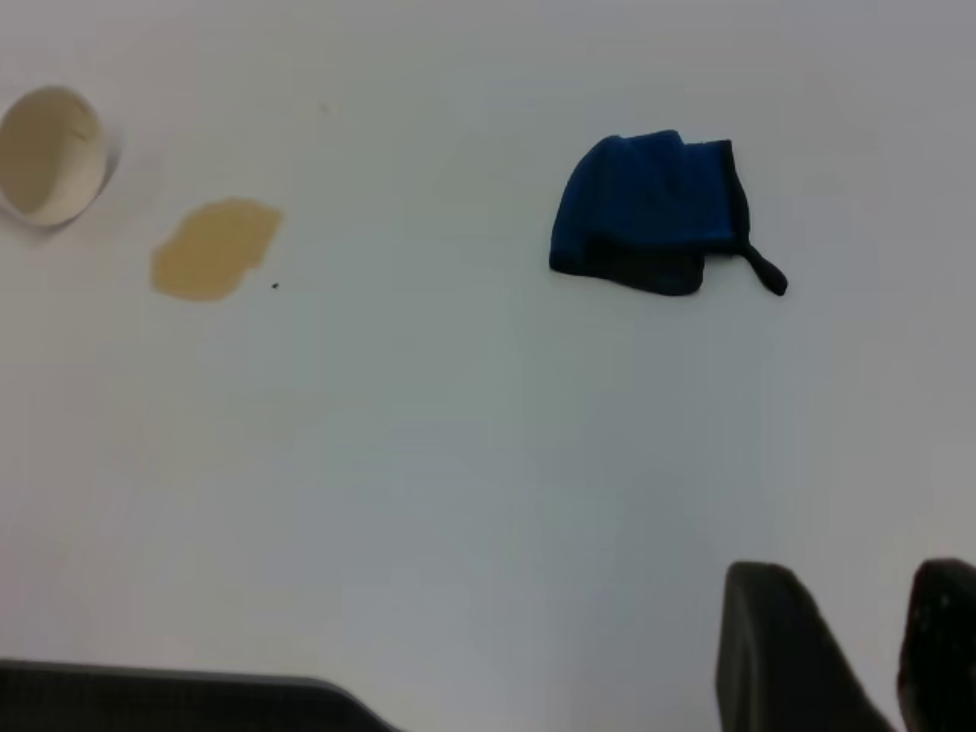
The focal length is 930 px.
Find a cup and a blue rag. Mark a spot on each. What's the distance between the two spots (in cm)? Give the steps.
Cup: at (54, 156), depth ≈ 64.6 cm
Blue rag: at (650, 214), depth ≈ 60.9 cm
Difference across the image ≈ 40.8 cm
Depth difference = 64.6 − 60.9 = 3.7 cm
Straight-line distance = √(difference across the image² + depth difference²) = √(40.8² + 3.7²) = 41.0 cm
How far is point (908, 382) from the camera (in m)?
0.552
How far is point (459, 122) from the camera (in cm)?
68.1
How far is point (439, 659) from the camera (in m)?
0.472
